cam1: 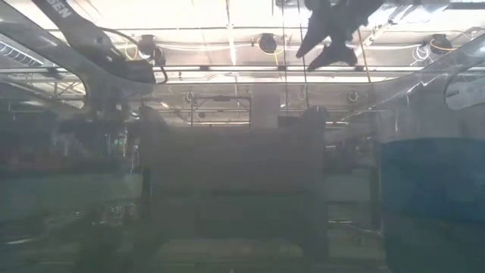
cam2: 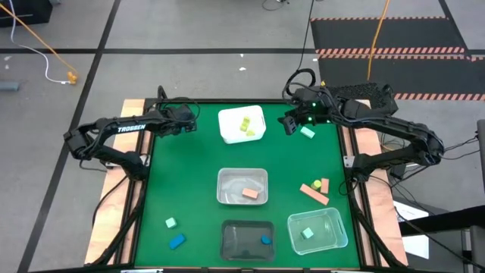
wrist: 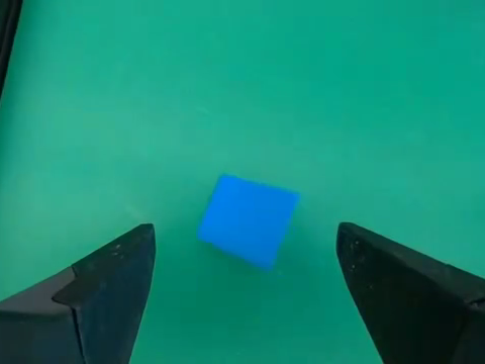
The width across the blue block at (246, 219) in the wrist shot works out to 3.3 cm.
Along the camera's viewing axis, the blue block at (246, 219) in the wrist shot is 13.0 cm out.
